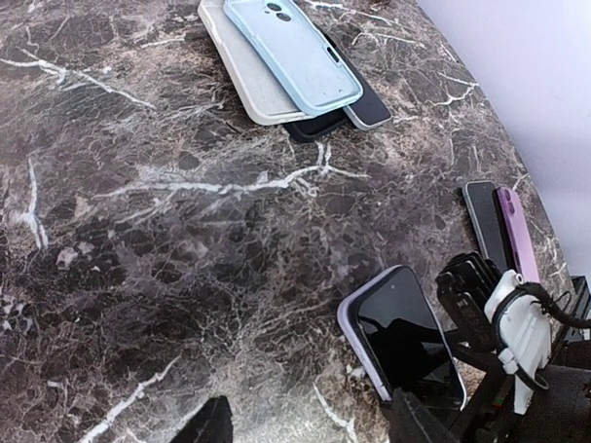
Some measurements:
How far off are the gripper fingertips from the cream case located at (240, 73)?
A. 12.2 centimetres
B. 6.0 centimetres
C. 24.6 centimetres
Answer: C. 24.6 centimetres
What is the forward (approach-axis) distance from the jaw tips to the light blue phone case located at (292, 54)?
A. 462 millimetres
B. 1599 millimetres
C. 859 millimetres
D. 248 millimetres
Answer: D. 248 millimetres
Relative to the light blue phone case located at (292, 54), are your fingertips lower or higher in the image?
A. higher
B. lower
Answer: B. lower
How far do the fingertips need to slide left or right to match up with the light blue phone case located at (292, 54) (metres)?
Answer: left 0.014 metres
